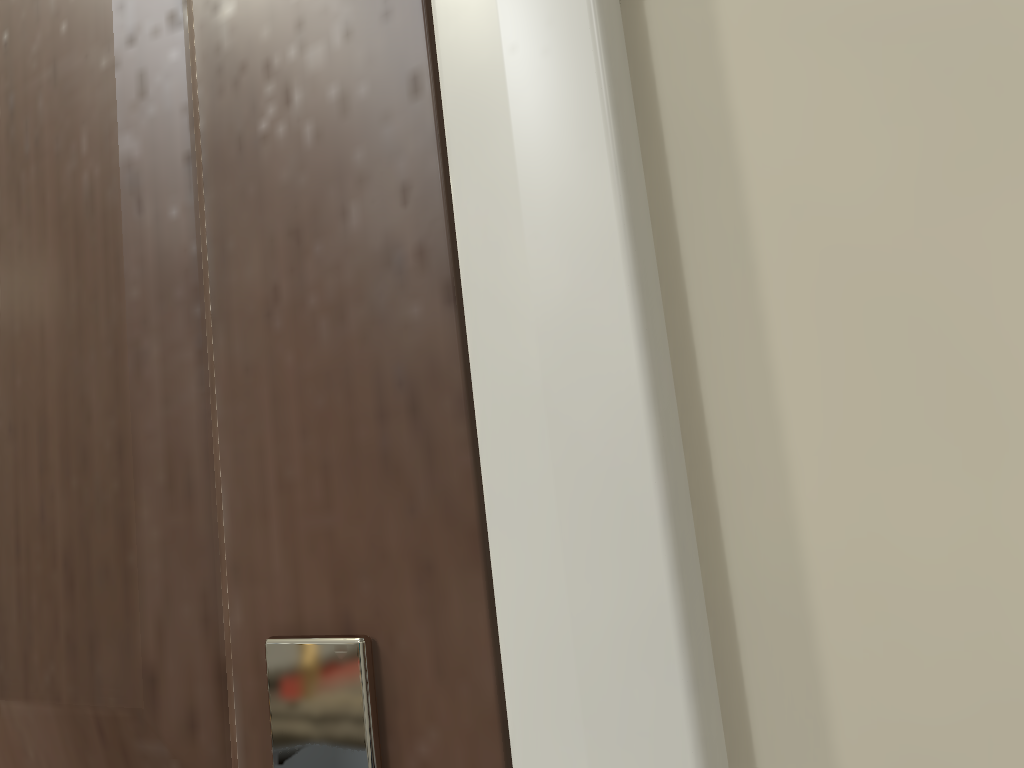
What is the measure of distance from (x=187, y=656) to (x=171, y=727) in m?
0.026

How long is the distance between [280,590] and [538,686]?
10.4 centimetres

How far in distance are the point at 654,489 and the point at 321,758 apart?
0.136m

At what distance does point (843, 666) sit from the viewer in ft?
0.544

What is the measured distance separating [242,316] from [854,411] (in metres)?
0.195

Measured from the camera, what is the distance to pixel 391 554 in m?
0.233

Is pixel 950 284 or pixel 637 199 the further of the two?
pixel 637 199

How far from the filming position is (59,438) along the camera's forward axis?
0.336 meters

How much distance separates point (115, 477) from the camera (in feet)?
1.030

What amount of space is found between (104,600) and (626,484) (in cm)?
23.4

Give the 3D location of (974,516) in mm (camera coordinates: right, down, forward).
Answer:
(88, 25, 155)

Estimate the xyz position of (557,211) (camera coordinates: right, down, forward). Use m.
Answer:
(0.011, -0.041, 0.192)

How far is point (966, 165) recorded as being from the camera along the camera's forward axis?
16.0cm

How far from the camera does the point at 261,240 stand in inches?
10.69

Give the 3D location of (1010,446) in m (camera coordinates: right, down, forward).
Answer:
(0.093, 0.012, 0.153)

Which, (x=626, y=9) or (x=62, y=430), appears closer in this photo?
(x=626, y=9)

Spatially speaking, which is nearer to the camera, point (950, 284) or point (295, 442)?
point (950, 284)

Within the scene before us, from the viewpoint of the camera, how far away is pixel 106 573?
1.027 ft

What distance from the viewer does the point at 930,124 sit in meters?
0.163

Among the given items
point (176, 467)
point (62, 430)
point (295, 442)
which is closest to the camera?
point (295, 442)

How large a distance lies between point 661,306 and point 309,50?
6.08 inches

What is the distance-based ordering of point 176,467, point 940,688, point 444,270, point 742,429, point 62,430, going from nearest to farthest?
point 940,688 → point 742,429 → point 444,270 → point 176,467 → point 62,430

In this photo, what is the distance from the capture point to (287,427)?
0.259 metres
